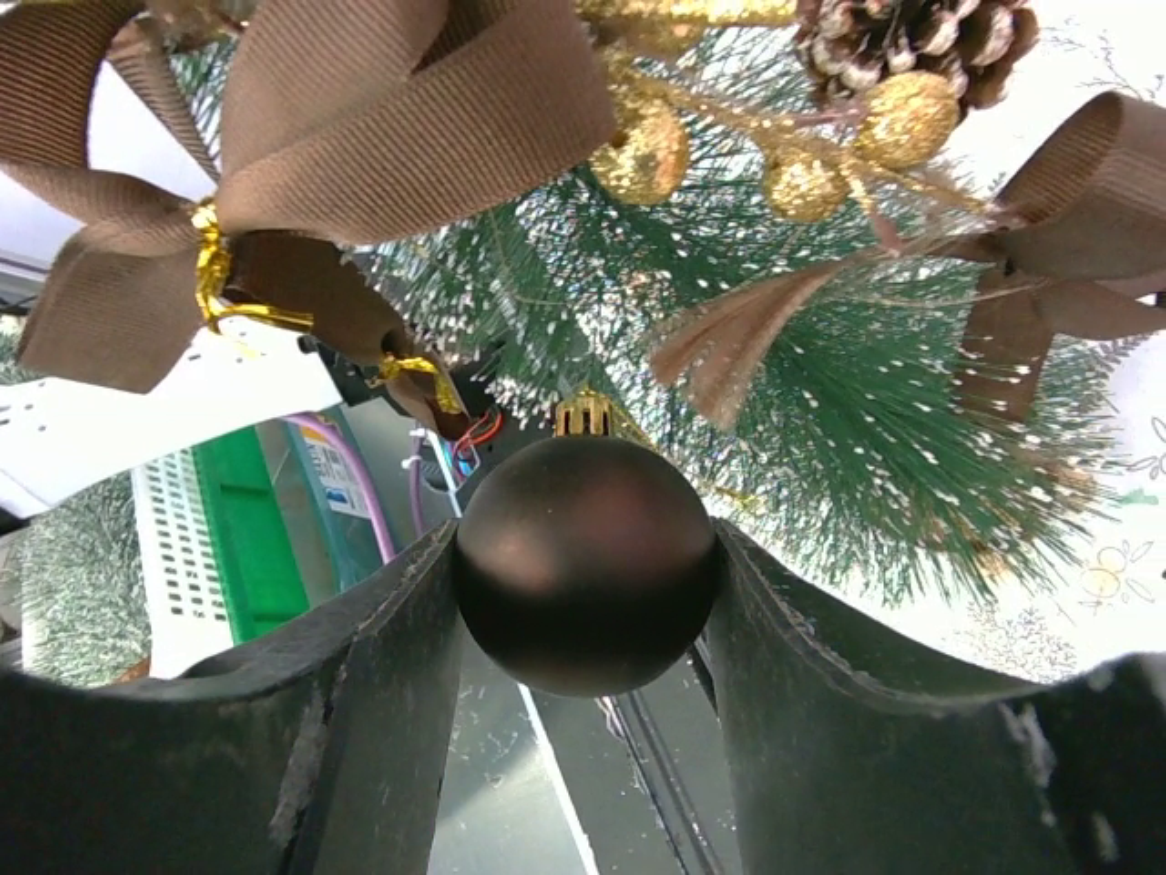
After rotating the image 180 degrees, would the dark brown bauble be shown higher than the pine cone? Answer: yes
Were the photo printed and hung upside down on a wall, which of the pine cone or the dark brown bauble would be seen nearer the ceiling? Answer: the dark brown bauble
If the pine cone were slid sideways to the farther side edge of the photo, which edge would it reach, left or right? Answer: left
To set a cup at the far right of the pair in the image, next to which object should it go, the pine cone or the dark brown bauble? Answer: the pine cone
